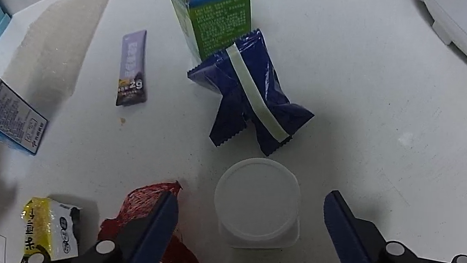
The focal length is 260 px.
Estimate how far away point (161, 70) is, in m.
0.228
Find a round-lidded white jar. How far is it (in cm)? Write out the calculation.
Location: (256, 208)
Opposite edges: (214, 203), (300, 203)
Apparent size = 300 - 214 = 86 px
Real size ~ 3.6 cm
Distance = focal length * real size / apparent size = 260 * 3.6 / 86 = 10.9 cm
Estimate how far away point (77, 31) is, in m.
0.269
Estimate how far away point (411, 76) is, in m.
0.216
